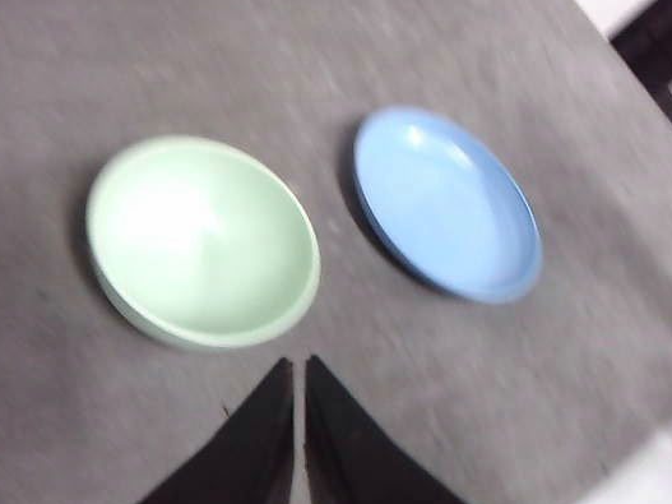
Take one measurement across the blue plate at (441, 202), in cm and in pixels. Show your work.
Physical span ≈ 20.0 cm
Opposite edges: (363, 124), (528, 289)
Span in pixels = √((528 - 363)² + (289 - 124)²) = 233 px
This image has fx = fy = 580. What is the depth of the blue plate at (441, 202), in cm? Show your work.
Depth = focal length · physical span / span in pixels = 580 · 20.0 / 233 = 49.8 cm
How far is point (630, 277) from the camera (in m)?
0.630
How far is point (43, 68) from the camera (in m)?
0.405
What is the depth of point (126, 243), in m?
0.345
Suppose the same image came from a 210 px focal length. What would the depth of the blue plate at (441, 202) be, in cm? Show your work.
Depth = focal length · physical span / span in pixels = 210 · 20.0 / 233 = 18.0 cm
